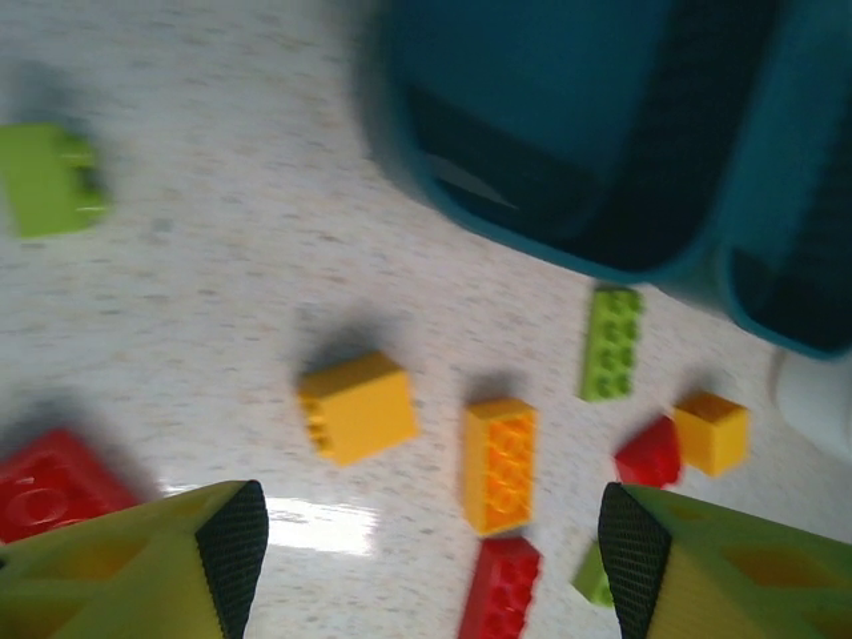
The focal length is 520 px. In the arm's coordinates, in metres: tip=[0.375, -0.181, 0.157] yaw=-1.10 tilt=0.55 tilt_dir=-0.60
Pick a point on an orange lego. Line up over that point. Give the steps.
Orange lego: pixel (499, 462)
Where the gripper would land: (273, 335)
Gap right in the picture ≈ 0.102 m
Gap up in the picture ≈ -0.072 m
Picture right, in the arm's axes = (cos(yaw), sin(yaw)) = (cos(-1.10), sin(-1.10)) = (0.454, -0.891)
Picture up, in the arm's axes = (-sin(yaw), cos(yaw)) = (0.891, 0.454)
Move = gap right × picture right + gap up × picture up = 0.102 × (0.454, -0.891) + (-0.072) × (0.891, 0.454) = (-0.018, -0.124) m
Goal = tip + move = (0.375, -0.181) + (-0.018, -0.124) = (0.357, -0.305) m
Length of the move = √((-0.018)² + (-0.124)²) = 0.125 m
Lined up already (within 0.02 m)? 0.125 ≥ 0.02, so no
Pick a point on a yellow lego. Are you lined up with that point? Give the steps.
Yellow lego: pixel (357, 406)
Where the gripper would land: (273, 335)
Gap right in the picture ≈ 0.025 m
Gap up in the picture ≈ -0.025 m
Picture right, in the arm's axes = (cos(yaw), sin(yaw)) = (cos(-1.10), sin(-1.10)) = (0.454, -0.891)
Picture up, in the arm's axes = (-sin(yaw), cos(yaw)) = (0.891, 0.454)
Move = gap right × picture right + gap up × picture up = 0.025 × (0.454, -0.891) + (-0.025) × (0.891, 0.454) = (-0.011, -0.034) m
Goal = tip + move = (0.375, -0.181) + (-0.011, -0.034) = (0.364, -0.215) m
Length of the move = √((-0.011)² + (-0.034)²) = 0.036 m
Lined up (within 0.02 m)? 0.036 ≥ 0.02, so no
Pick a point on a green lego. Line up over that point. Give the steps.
Green lego: pixel (610, 342)
Where the gripper would land: (273, 335)
Gap right in the picture ≈ 0.178 m
Gap up in the picture ≈ -0.021 m
Picture right, in the arm's axes = (cos(yaw), sin(yaw)) = (cos(-1.10), sin(-1.10)) = (0.454, -0.891)
Picture up, in the arm's axes = (-sin(yaw), cos(yaw)) = (0.891, 0.454)
Move = gap right × picture right + gap up × picture up = 0.178 × (0.454, -0.891) + (-0.021) × (0.891, 0.454) = (0.062, -0.168) m
Goal = tip + move = (0.375, -0.181) + (0.062, -0.168) = (0.437, -0.349) m
Length of the move = √(0.062² + (-0.168)²) = 0.179 m
Lined up already (within 0.02 m)? 0.179 ≥ 0.02, so no
